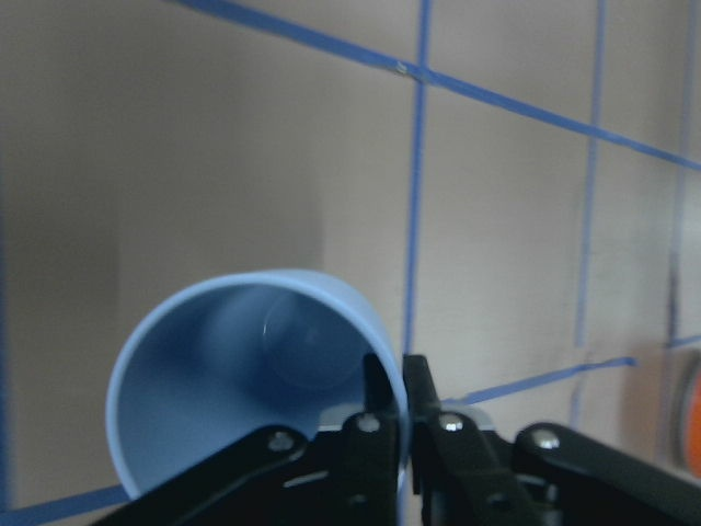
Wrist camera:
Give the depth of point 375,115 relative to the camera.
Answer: Roughly 32.1 centimetres
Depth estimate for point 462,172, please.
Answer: Roughly 37.9 centimetres
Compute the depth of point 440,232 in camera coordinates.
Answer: Roughly 37.0 centimetres
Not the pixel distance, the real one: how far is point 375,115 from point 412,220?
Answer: Roughly 7.5 centimetres
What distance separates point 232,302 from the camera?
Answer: Roughly 20.7 centimetres
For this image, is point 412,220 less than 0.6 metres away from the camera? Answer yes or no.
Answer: Yes
